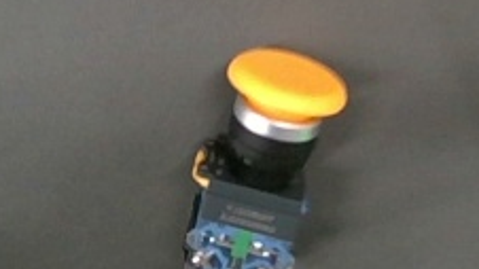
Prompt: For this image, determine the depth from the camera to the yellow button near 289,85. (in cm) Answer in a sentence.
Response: From where the picture was taken, the yellow button near 289,85 is about 26.0 cm away.

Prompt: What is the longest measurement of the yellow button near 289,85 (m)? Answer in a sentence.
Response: The span of the yellow button near 289,85 along its longest direction is 0.039 m.

